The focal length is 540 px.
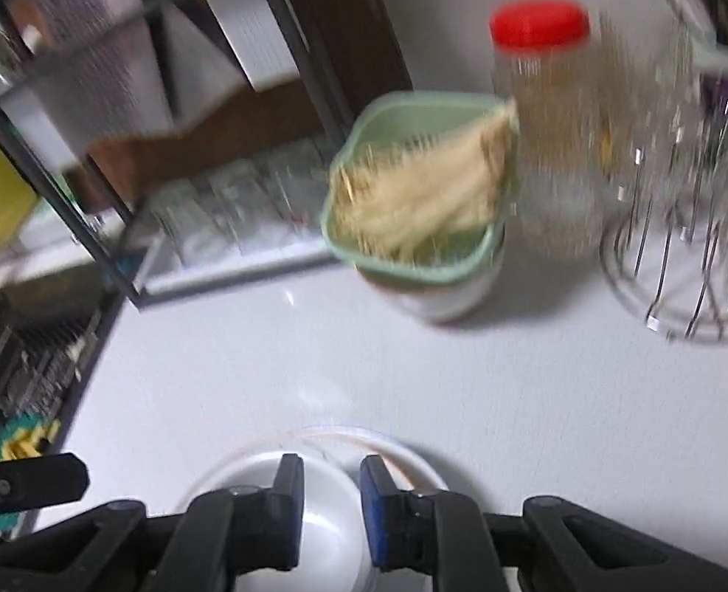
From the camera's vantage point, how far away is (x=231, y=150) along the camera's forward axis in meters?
0.527

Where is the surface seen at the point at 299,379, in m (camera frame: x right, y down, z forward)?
(-0.052, 0.068, 0.438)

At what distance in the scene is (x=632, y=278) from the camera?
400 millimetres

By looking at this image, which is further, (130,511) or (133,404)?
(133,404)

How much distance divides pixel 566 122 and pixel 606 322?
15.5 cm

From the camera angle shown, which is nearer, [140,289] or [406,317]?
[406,317]

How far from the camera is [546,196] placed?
40.6 centimetres

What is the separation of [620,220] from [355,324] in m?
0.253

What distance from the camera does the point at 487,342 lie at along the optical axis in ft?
1.337

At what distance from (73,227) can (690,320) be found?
1.822 feet

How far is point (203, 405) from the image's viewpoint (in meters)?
0.449

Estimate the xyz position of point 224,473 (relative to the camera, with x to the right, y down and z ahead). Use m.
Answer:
(-0.092, 0.117, 0.338)

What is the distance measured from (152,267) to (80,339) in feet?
0.521

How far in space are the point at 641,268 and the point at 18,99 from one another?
21.67 inches

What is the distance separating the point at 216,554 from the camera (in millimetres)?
69

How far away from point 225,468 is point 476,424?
0.174 m

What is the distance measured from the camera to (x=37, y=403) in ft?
2.038

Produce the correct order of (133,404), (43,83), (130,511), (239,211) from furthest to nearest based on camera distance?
(239,211)
(133,404)
(43,83)
(130,511)

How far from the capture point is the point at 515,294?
0.430 meters

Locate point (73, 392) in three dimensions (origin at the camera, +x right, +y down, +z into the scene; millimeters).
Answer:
(-310, 100, 517)

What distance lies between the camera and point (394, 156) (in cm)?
38.9

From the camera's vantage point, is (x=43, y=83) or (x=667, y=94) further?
(x=43, y=83)

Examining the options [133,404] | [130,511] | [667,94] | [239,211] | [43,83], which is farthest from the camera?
[239,211]
